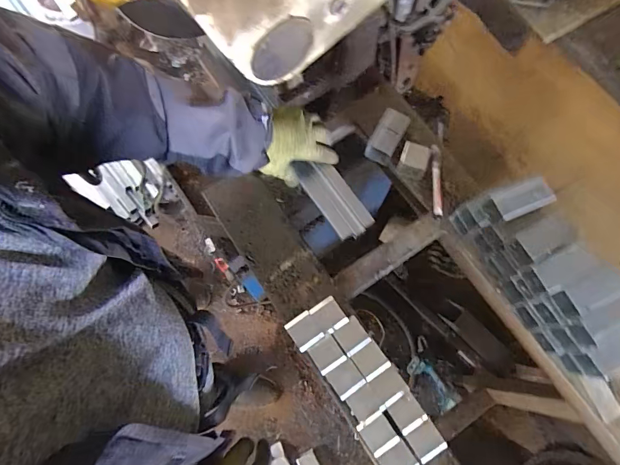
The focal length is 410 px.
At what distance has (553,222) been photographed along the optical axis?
539 mm

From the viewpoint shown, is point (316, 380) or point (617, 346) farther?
point (316, 380)

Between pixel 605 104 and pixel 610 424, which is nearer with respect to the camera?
pixel 610 424

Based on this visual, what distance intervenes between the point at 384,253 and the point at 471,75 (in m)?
0.919

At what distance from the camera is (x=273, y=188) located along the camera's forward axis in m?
0.840

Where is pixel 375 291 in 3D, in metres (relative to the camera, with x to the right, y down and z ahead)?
(0.243, 0.219, 1.516)

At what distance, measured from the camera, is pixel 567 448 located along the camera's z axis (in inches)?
51.44

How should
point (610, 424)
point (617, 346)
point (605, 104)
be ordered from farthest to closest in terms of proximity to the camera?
point (605, 104) → point (610, 424) → point (617, 346)

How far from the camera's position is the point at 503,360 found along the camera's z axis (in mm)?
1359

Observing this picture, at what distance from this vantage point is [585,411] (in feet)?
1.974

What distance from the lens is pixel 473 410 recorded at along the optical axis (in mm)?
1136

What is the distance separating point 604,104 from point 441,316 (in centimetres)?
81.2

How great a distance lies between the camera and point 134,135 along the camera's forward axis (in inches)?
19.70

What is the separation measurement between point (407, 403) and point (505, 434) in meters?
1.045

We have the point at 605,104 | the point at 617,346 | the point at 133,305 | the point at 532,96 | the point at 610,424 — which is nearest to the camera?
the point at 133,305

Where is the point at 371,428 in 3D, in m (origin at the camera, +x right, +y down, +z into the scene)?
(0.082, 0.263, 0.546)

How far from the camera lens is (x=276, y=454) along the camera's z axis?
1314 millimetres

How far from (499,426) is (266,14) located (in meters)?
1.445

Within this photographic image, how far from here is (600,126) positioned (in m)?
1.112

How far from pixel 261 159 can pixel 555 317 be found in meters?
0.464

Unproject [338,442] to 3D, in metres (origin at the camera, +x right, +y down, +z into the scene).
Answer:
(0.096, 0.704, 1.366)

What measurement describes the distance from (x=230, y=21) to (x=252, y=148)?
157 mm

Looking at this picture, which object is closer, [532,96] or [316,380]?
[532,96]
